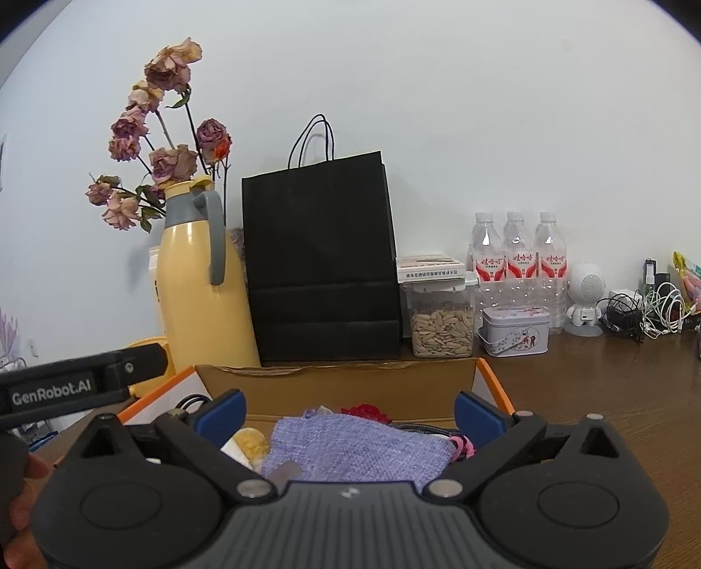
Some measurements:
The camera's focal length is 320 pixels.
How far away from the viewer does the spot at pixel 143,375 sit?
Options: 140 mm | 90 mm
140 mm
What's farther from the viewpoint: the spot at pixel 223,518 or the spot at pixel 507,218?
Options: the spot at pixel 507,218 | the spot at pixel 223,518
the spot at pixel 507,218
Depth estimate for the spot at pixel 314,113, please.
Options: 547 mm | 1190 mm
547 mm
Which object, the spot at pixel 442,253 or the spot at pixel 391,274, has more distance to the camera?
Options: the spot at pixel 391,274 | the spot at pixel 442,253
the spot at pixel 442,253
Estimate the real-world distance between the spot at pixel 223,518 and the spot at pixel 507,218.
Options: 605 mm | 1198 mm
605 mm
